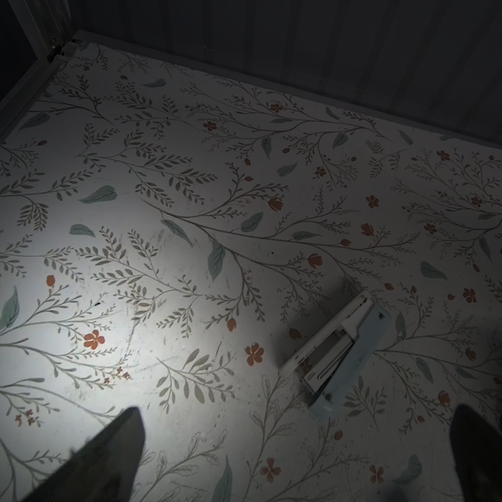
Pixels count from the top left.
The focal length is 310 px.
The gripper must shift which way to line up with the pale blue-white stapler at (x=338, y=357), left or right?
right

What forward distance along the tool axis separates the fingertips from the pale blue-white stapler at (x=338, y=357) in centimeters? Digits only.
12.8

